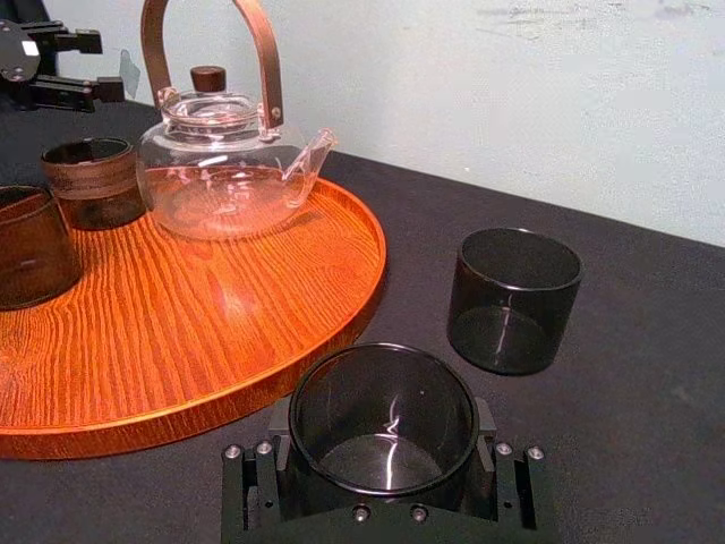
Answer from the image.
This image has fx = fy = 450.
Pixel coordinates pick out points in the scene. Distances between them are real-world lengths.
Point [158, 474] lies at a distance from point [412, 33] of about 44.8 centimetres.
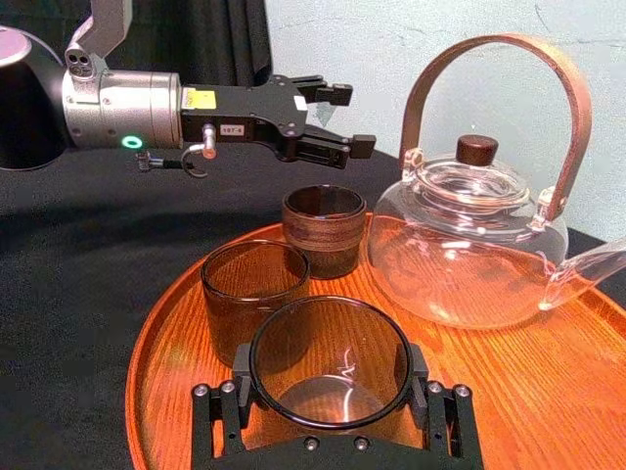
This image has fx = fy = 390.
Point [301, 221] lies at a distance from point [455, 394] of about 18.7 centimetres.
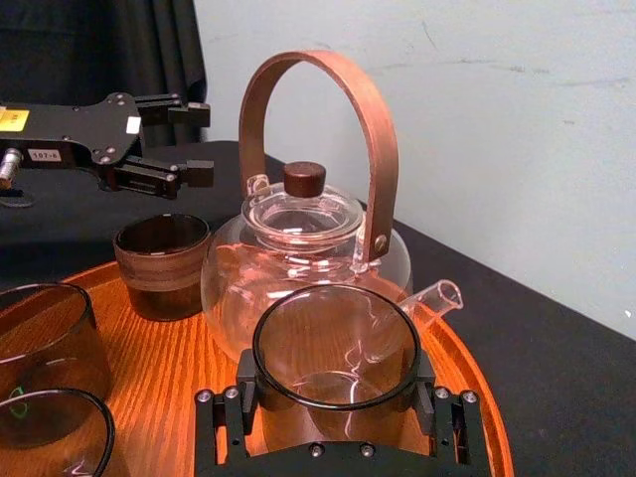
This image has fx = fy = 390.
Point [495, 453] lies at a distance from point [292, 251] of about 15.1 centimetres.
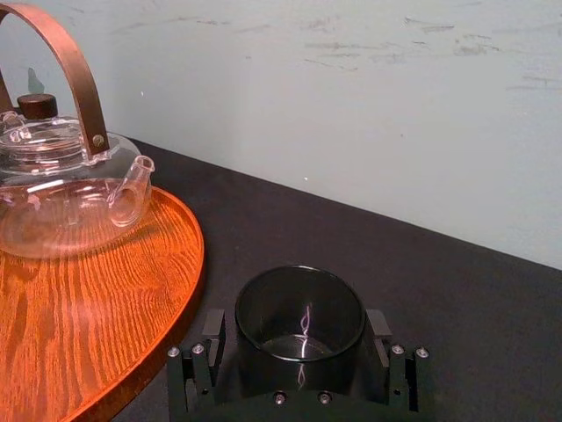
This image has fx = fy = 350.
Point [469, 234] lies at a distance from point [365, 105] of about 16.6 centimetres.
